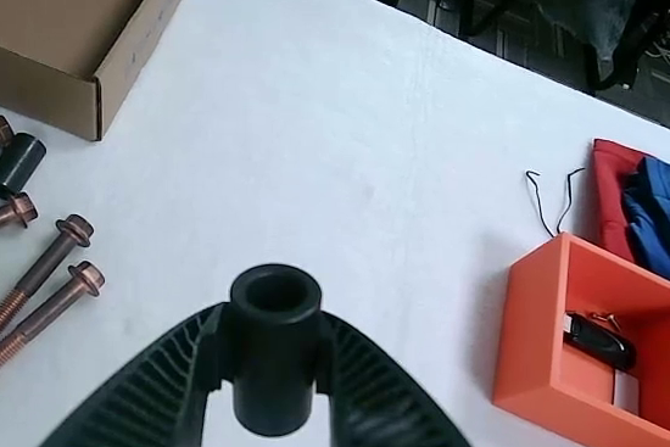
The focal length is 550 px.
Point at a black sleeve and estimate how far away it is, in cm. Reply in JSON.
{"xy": [277, 367], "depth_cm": 12.5}
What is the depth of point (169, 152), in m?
0.337
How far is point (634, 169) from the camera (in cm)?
42.7
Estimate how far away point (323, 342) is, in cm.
12.7
